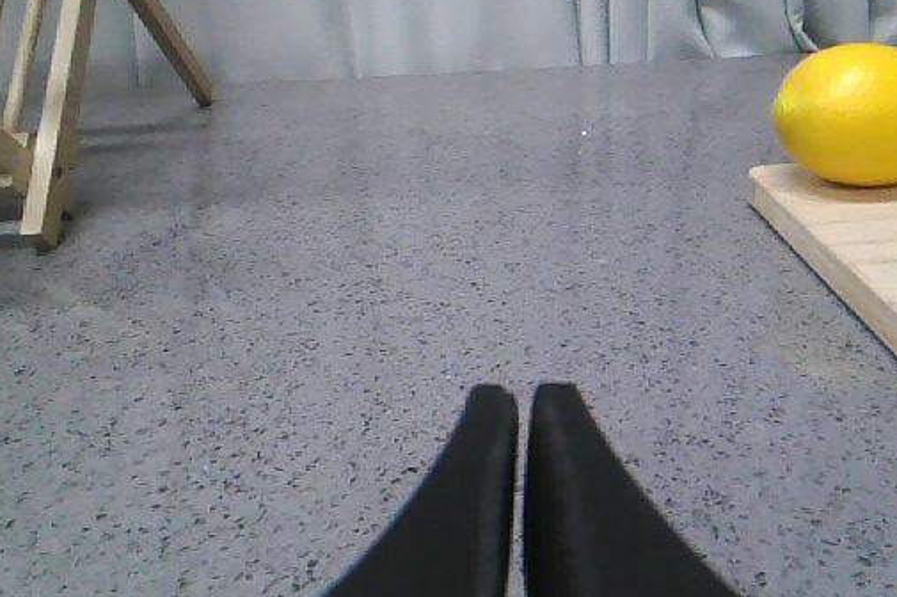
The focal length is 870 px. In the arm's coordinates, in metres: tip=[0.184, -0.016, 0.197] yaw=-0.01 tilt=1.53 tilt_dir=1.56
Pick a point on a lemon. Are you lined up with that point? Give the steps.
Lemon: pixel (869, 114)
Where the gripper would land, going straight down: below the image
Error right in the image ~ 0.146 m
Error up in the image ~ 0.259 m
Image right, in the arm's axes = (cos(yaw), sin(yaw)) = (cos(-0.01), sin(-0.01)) = (1.000, -0.010)
Image up, in the arm's axes = (-sin(yaw), cos(yaw)) = (0.010, 1.000)
Move = error right * image right + error up * image up = 0.146 * (1.000, -0.010) + 0.259 * (0.010, 1.000) = (0.149, 0.258) m
Target = tip + move = (0.184, -0.016) + (0.149, 0.258) = (0.333, 0.242) m
Length of the move = sqrt(0.149**2 + 0.258**2) = 0.298 m
Lined up (within 0.02 m)? 0.298 >= 0.02, so no
